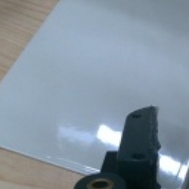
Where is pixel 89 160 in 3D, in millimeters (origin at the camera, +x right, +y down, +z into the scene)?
(-2, 23, 115)

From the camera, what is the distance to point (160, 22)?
0.149 m

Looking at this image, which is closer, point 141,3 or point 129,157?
point 129,157

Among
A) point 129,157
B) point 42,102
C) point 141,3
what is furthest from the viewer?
point 141,3

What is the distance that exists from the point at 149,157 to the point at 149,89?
0.059 metres

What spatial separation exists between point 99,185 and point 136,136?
0.017 m

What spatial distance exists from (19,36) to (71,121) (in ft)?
0.184

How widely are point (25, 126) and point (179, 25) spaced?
80 mm

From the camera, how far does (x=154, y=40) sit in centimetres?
14.3

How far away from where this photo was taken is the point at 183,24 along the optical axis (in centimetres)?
14.6

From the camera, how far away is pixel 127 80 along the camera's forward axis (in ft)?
0.435

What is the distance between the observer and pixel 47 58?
0.485 feet

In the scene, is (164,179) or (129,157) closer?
(129,157)

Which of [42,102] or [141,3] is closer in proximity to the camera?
[42,102]

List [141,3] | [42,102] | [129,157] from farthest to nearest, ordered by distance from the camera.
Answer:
[141,3] → [42,102] → [129,157]

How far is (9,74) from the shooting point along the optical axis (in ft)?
0.481

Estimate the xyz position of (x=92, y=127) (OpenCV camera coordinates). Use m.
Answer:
(0.000, 0.013, 0.123)

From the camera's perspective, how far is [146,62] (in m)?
0.136

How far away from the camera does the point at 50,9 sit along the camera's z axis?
168mm

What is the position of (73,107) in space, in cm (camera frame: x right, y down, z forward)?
(-0.8, 0.5, 13.0)

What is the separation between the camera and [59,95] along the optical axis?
135 millimetres

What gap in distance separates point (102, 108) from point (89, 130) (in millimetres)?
11

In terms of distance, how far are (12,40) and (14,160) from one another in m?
0.061
